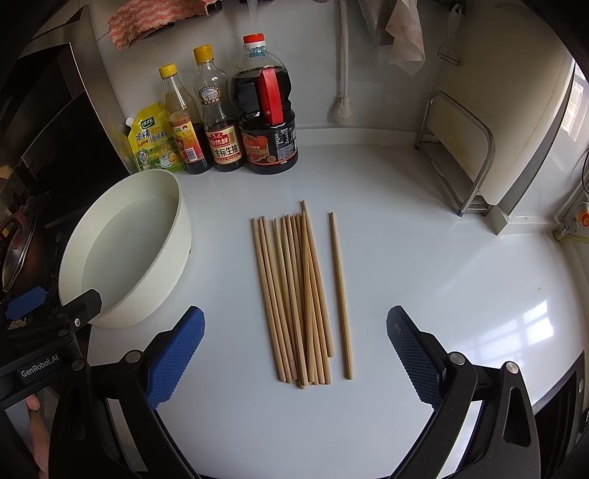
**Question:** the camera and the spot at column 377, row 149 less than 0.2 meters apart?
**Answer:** no

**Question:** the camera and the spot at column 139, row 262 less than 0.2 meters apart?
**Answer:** no

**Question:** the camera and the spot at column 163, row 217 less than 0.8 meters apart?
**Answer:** yes

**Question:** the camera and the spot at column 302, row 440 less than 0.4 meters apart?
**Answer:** yes

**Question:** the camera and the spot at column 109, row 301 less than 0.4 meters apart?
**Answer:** yes

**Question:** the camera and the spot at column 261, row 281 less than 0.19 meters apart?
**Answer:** no

